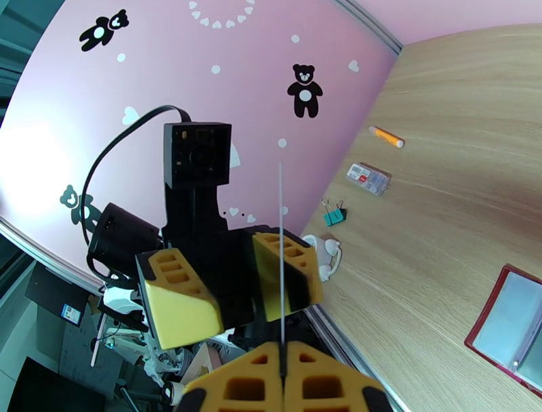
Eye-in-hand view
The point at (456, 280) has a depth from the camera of 303 mm.
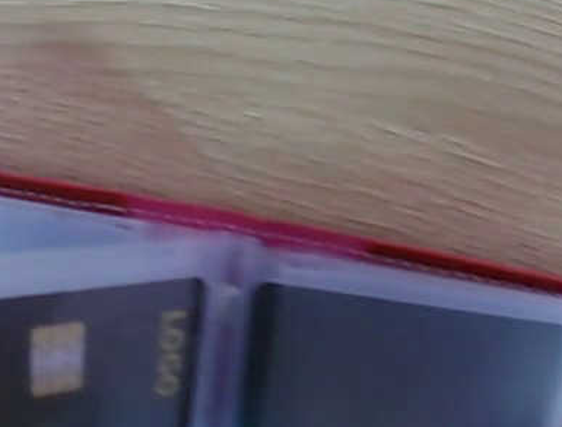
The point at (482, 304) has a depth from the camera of 94 mm.
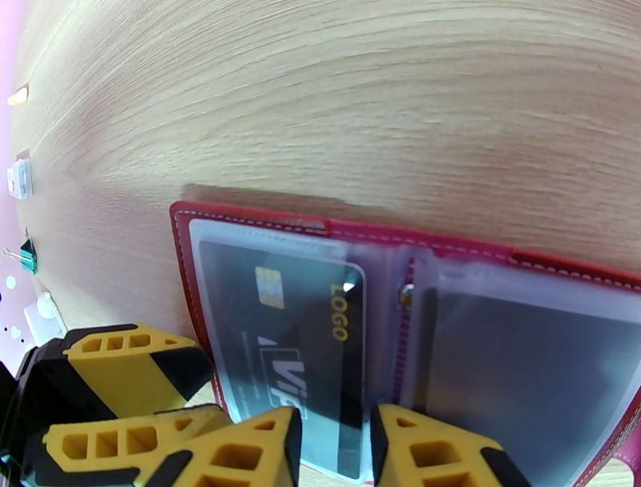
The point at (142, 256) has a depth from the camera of 132 mm.
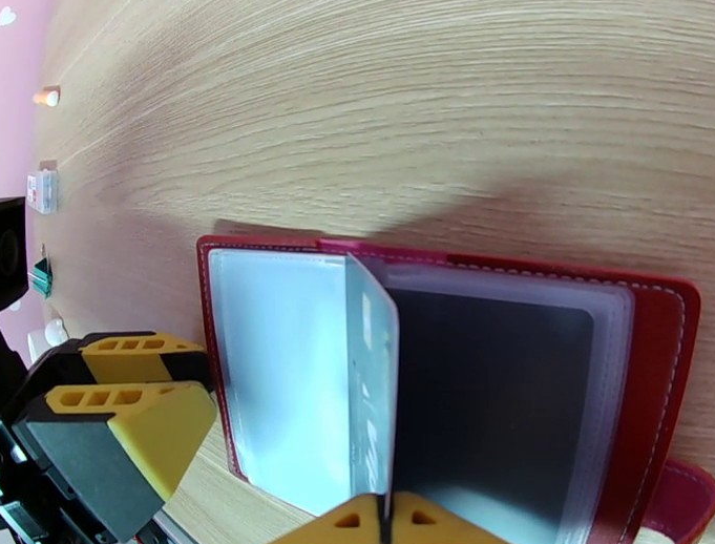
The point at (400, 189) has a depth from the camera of 109 mm.
